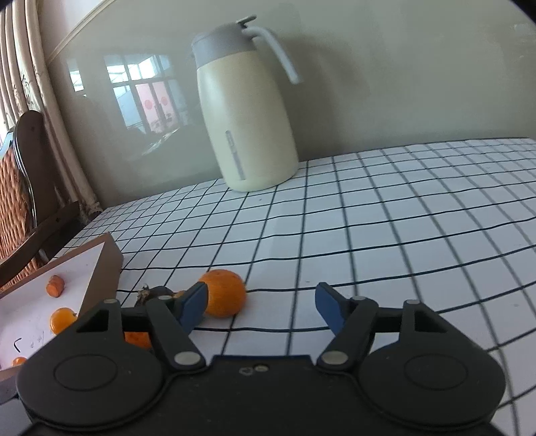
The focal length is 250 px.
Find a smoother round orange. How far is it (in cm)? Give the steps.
Location: (226, 285)
Opposite edges: (219, 269), (229, 316)
Size in the image = sqrt((229 - 219)**2 + (316 - 269)**2) = 48 px
True size ~ 3.7 cm
Distance = focal length * true size / size in the image = 250 * 3.7 / 48 = 19.3 cm
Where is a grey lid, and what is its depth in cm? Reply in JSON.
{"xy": [227, 40], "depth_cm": 28.3}
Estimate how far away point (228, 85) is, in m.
0.313
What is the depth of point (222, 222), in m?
0.333
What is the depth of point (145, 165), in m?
0.563
